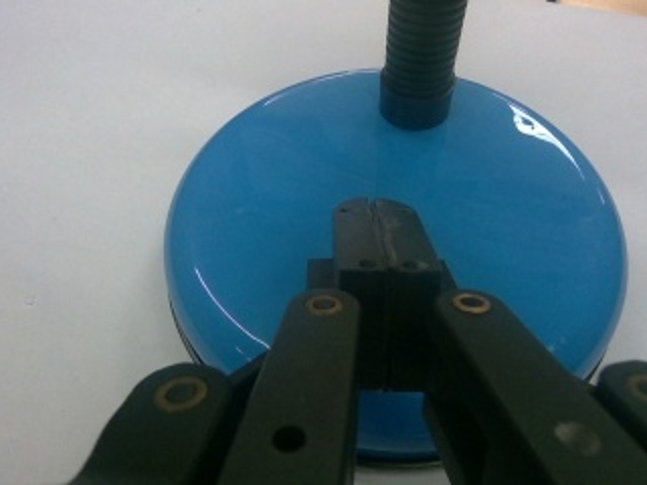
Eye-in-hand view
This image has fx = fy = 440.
which one closer to camera, the spot at pixel (207, 130) or the spot at pixel (110, 277)?
Options: the spot at pixel (207, 130) | the spot at pixel (110, 277)
the spot at pixel (110, 277)

How do the spot at pixel (379, 197) and the spot at pixel (89, 154) compare, which is closer to the camera?
Options: the spot at pixel (379, 197) | the spot at pixel (89, 154)
the spot at pixel (379, 197)

depth from camera for the spot at pixel (45, 156)
Options: 11.4 in | 7.2 in | 4.5 in | 2.9 in
7.2 in

what depth is the spot at pixel (459, 314) at
Options: 6.9 in | 4.3 in | 10.9 in | 2.7 in
2.7 in

